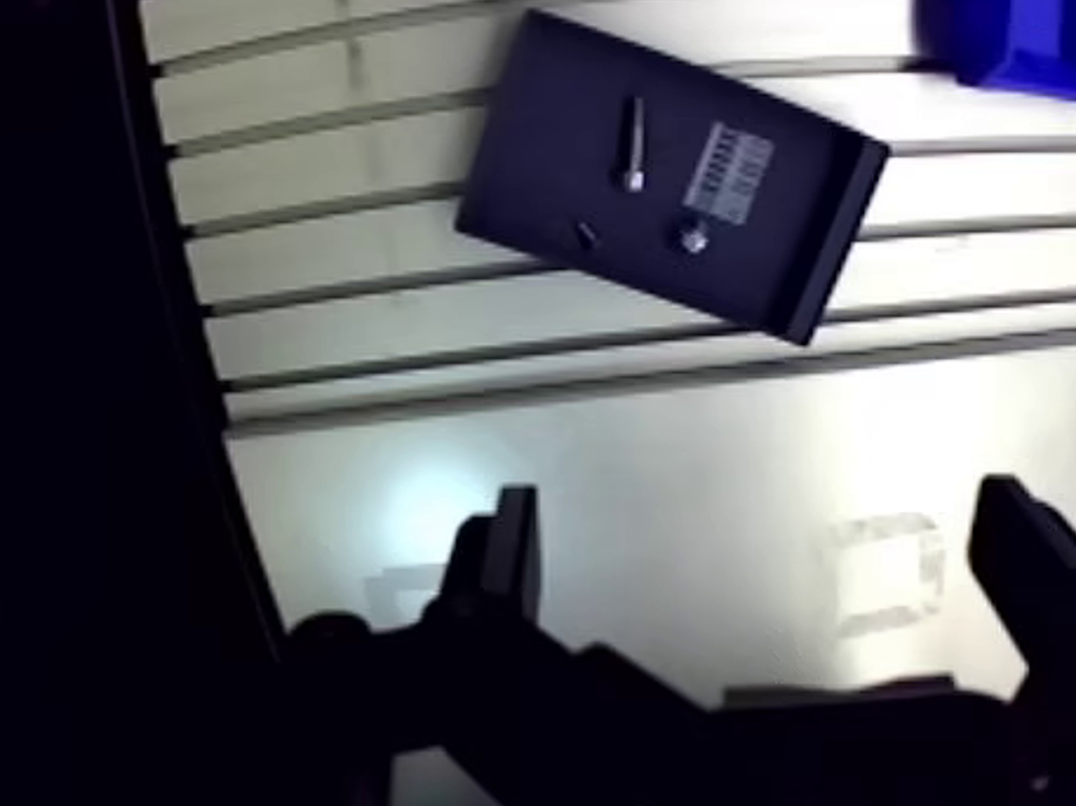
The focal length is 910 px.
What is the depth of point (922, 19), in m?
0.461
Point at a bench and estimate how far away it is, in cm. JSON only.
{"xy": [668, 454], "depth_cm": 55.2}
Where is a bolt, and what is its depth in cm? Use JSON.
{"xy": [635, 144], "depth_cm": 47.0}
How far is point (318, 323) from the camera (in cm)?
51.9
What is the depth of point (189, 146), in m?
0.478
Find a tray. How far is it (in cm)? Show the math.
Position in the image: (550, 116)
Opposite edges: (485, 116), (854, 243)
Size in the image = sqrt((854 - 485)^2 + (243 - 116)^2) = 390 px
Physical size: about 21.2 cm
Distance = focal length * physical size / size in the image = 910 * 21.2 / 390 = 49.5 cm
